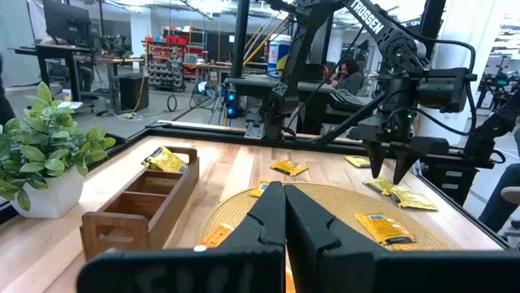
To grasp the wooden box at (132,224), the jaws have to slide left.
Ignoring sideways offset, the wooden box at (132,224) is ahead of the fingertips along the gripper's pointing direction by 16cm.
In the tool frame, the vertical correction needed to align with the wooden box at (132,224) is 13cm down.
